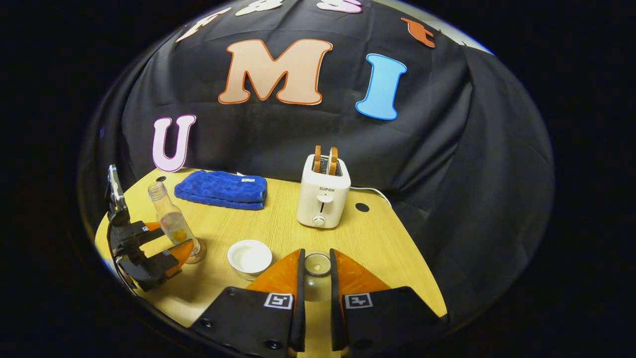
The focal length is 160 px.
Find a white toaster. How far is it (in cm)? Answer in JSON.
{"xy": [323, 187], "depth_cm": 36.7}
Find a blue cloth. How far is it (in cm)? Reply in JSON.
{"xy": [212, 188], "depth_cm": 45.1}
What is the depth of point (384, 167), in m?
0.587
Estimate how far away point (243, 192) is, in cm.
46.1
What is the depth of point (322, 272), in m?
0.113
